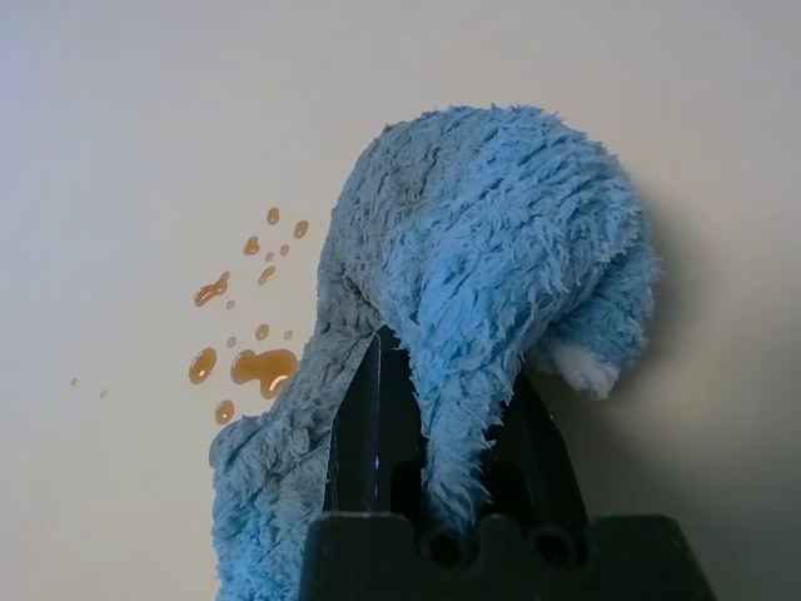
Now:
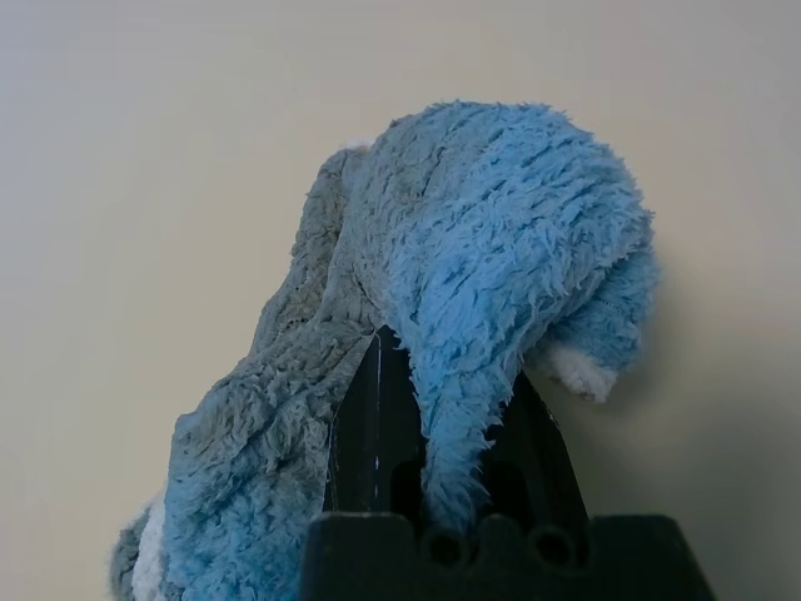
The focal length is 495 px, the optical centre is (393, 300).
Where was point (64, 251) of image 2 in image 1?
[130, 304]
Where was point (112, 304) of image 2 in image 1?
[173, 340]
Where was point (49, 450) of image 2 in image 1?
[137, 479]
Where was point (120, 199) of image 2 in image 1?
[170, 249]
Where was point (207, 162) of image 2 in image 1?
[237, 196]
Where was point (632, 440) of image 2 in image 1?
[692, 350]
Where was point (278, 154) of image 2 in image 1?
[296, 172]
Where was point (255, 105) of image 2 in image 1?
[271, 136]
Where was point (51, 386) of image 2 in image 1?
[133, 422]
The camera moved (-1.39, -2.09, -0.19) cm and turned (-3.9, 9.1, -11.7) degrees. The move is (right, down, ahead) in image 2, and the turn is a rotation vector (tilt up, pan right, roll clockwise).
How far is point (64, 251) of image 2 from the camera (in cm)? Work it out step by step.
Same point in image 1: (130, 304)
Lens distortion: small
With the camera's turn undone = (130, 304) rotated by (3.9, -9.1, 11.7) degrees = (26, 201)
Shift in y = 201 - 251 = -50 px
Pixels from centre = 201 - 300 = -99 px
Depth = (focal length · move down - pixels from centre · move ahead) / shift = (495 · (-2.09) - (-99) · (-0.19)) / (-50) = (-1034.55 - 18.81) / (-50) = -1053.36 / (-50) = 21.1 cm
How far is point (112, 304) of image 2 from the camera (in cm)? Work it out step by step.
Same point in image 1: (173, 340)
Lens distortion: small
With the camera's turn undone = (173, 340) rotated by (3.9, -9.1, 11.7) degrees = (71, 250)
Shift in y = 250 - 304 = -54 px
Pixels from centre = 250 - 300 = -50 px
Depth = (focal length · move down - pixels from centre · move ahead) / shift = (495 · (-2.09) - (-50) · (-0.19)) / (-54) = (-1034.55 - 9.5) / (-54) = -1044.05 / (-54) = 19.3 cm
